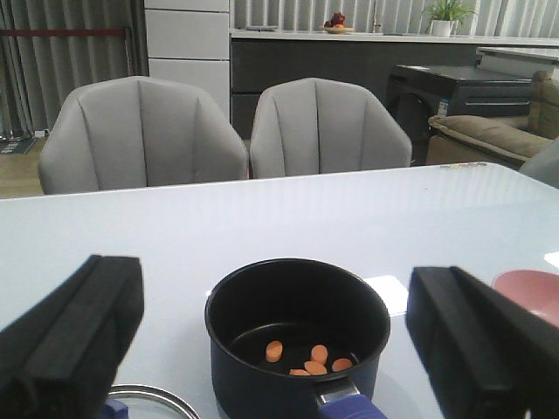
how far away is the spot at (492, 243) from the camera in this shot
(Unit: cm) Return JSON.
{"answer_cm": 71.9}
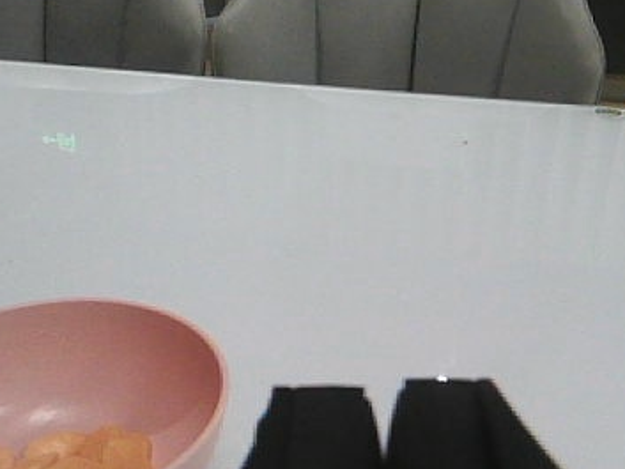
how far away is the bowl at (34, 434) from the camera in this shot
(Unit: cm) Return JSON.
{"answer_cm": 38.2}
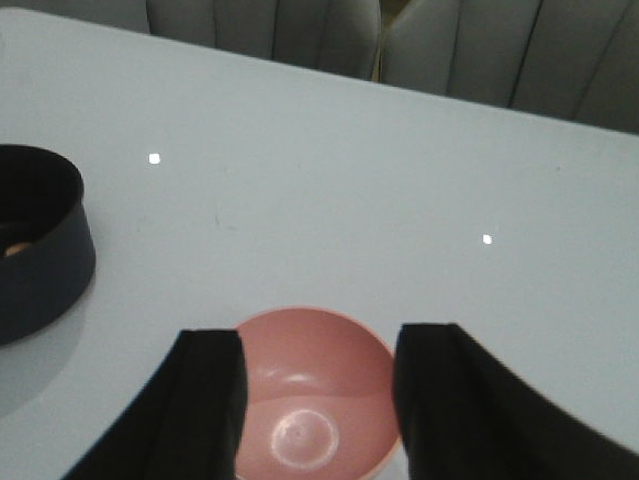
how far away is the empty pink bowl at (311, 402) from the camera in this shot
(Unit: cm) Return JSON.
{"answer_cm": 38.4}
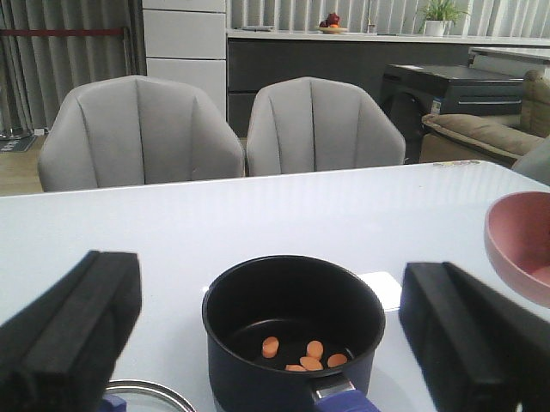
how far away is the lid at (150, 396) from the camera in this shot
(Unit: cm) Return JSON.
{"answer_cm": 39.9}
